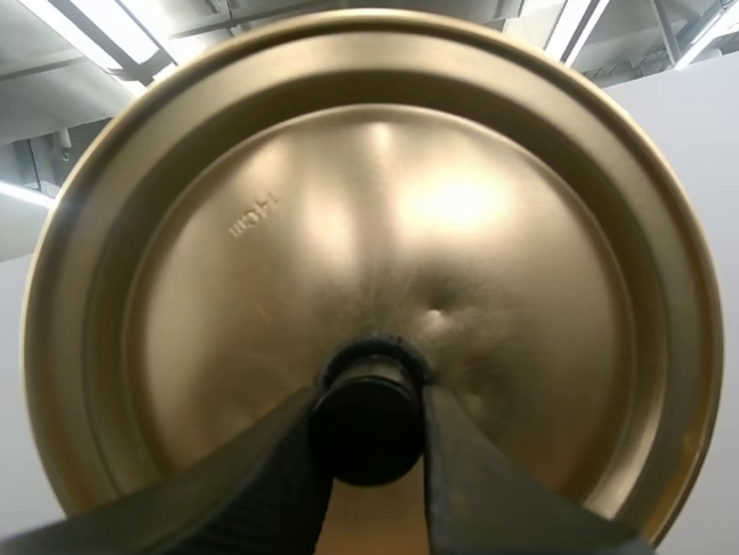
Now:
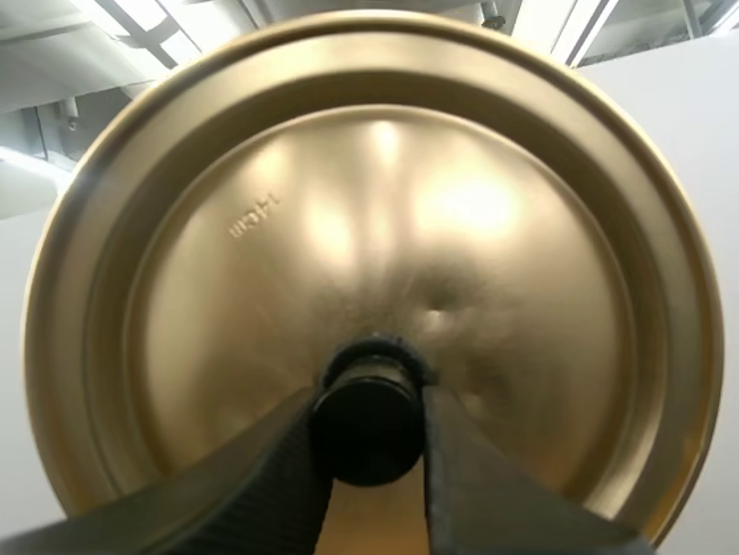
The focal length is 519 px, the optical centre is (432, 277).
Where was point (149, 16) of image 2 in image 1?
[141, 50]
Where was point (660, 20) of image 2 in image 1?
[638, 38]
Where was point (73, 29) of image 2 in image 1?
[67, 64]
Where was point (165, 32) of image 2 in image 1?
[157, 65]
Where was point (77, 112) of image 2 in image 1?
[70, 142]
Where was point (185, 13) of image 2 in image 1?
[176, 46]
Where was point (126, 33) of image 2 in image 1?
[119, 67]
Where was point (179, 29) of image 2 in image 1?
[172, 62]
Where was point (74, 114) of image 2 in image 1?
[68, 145]
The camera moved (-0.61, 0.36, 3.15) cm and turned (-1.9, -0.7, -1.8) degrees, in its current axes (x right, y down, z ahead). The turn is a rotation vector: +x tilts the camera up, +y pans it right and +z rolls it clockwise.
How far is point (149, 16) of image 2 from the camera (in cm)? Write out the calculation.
Match in image 1: (141, 50)
Lens distortion: small
Without the rotation = (141, 50) rotated by (1.9, 0.7, 1.8) degrees = (152, 22)
Shift in y = 22 - 16 = 6 px, too small to triangulate
Depth by eye: about 153.3 cm
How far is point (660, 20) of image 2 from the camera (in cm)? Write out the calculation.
Match in image 1: (638, 38)
Lens distortion: small
Without the rotation = (638, 38) rotated by (1.9, 0.7, 1.8) degrees = (657, 22)
Shift in x = 657 - 660 = -3 px, too small to triangulate
Depth by eye: about 305.3 cm
